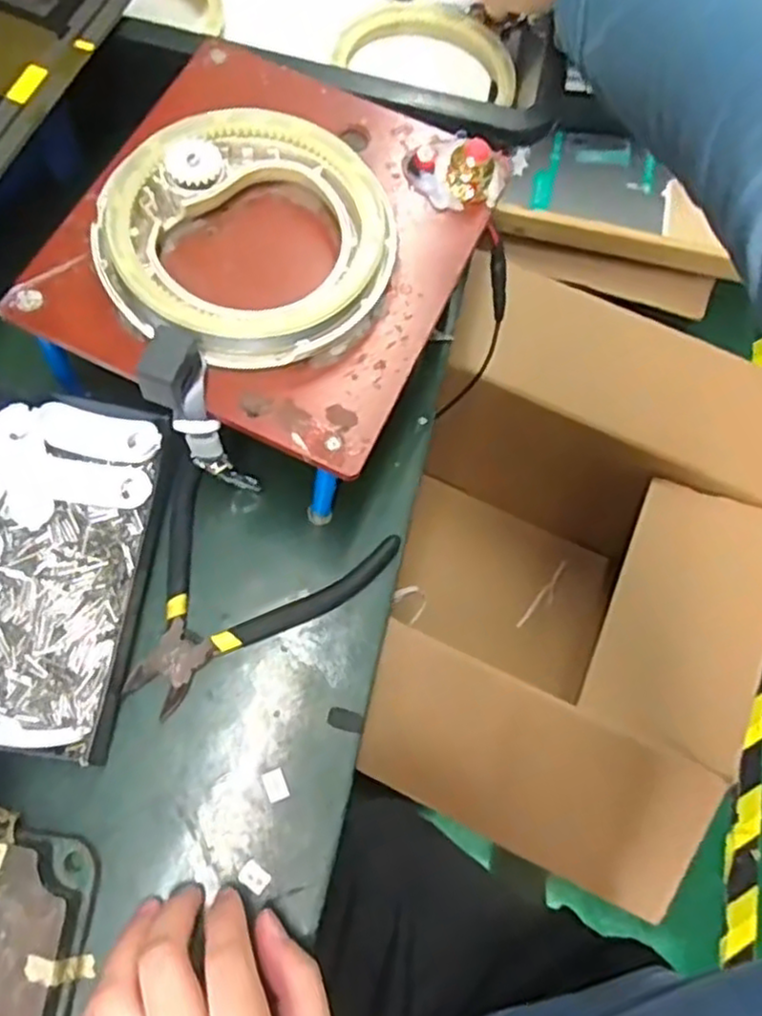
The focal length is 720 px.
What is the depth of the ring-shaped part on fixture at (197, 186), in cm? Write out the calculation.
Opposite edges: (90, 238), (398, 238)
Real size ≈ 14.2 cm
Size in the image = 398 − 90 = 308 px
Distance = focal length × real size ÷ size in the image = 720 × 14.2 ÷ 308 = 33.2 cm
